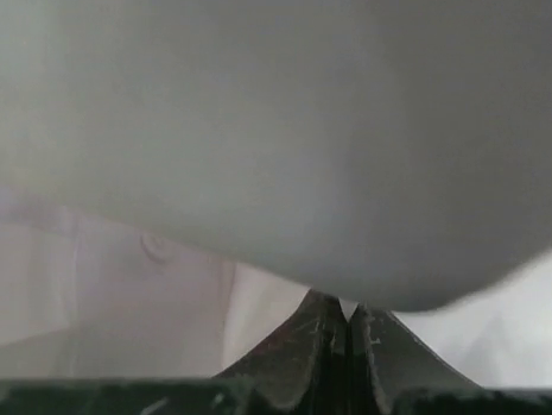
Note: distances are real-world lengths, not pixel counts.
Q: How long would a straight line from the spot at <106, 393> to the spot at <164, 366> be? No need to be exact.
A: They're about 7 in apart.
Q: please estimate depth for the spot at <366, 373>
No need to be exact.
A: Close to 3 in.
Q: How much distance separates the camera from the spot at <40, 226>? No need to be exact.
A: The spot at <40, 226> sits about 9 in away.
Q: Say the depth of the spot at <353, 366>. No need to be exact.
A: I'd estimate 4 in.
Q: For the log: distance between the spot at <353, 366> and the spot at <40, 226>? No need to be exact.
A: Just about 7 in.
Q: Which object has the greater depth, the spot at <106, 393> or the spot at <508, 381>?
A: The spot at <508, 381> is the more distant one.
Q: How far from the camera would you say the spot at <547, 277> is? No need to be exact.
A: About 6 in from the camera.
